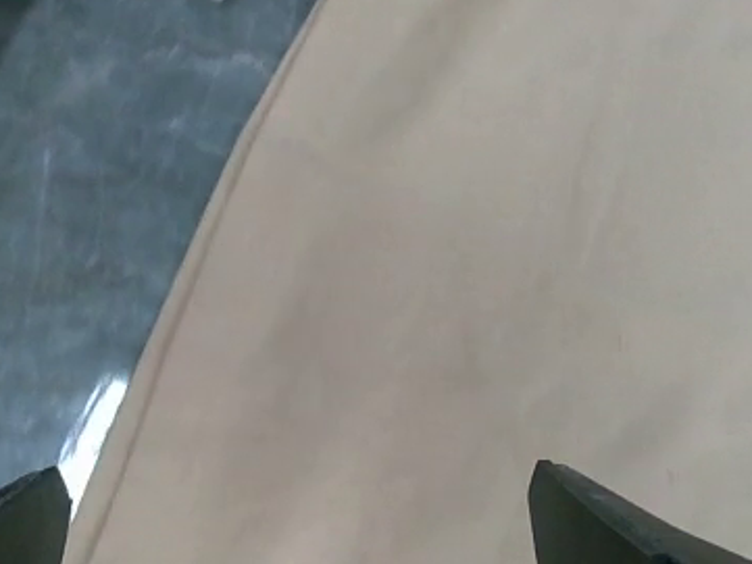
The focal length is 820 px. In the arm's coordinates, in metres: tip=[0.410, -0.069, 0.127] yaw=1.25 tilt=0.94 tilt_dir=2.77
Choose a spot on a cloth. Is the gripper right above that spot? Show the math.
Cloth: at (592, 186)
Going straight down, the gripper lands at: (276, 468)
Offset right in the image ≈ 0.106 m
Offset up in the image ≈ 0.093 m
Image right, in the arm's axes = (cos(yaw), sin(yaw)) = (cos(1.25), sin(1.25)) = (0.315, 0.949)
Image up, in the arm's axes = (-sin(yaw), cos(yaw)) = (-0.949, 0.315)
Move = offset right × image right + offset up × image up = 0.106 × (0.315, 0.949) + 0.093 × (-0.949, 0.315) = (-0.055, 0.130) m
Target = tip + move = (0.410, -0.069) + (-0.055, 0.130) = (0.355, 0.061) m
Distance to move = √((-0.055)² + 0.130²) = 0.141 m
Lined up (within 0.02 m)? 0.141 ≥ 0.02, so no
